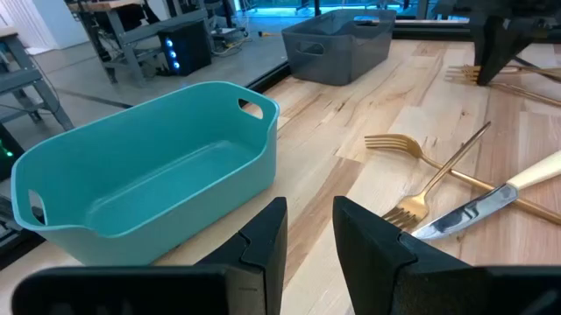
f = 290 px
Which side edge, right or left, would the handle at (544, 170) leave the frame through if it took the shortest horizontal path out? -> right
If grasping right here misses the handle, was the gripper too far to the right or left in the camera view? -> left
